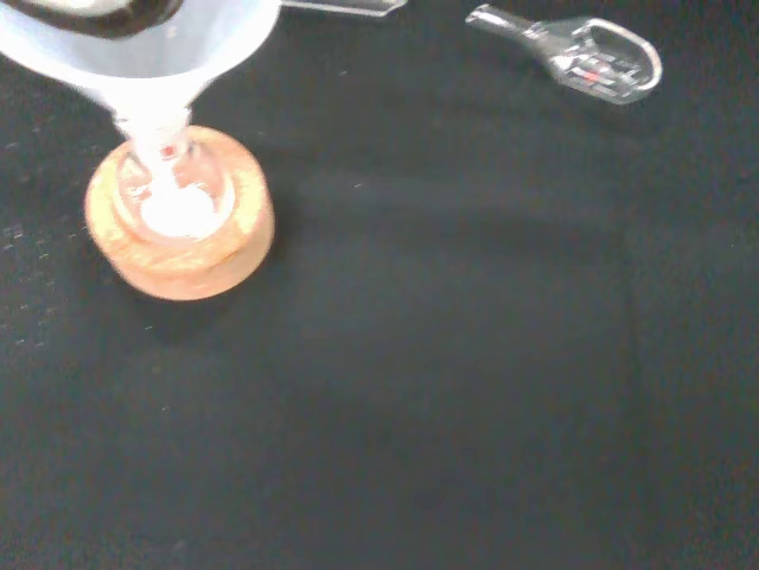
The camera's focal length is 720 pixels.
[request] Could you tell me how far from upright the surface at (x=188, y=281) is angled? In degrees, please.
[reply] 3
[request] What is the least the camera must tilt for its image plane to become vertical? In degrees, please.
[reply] 65
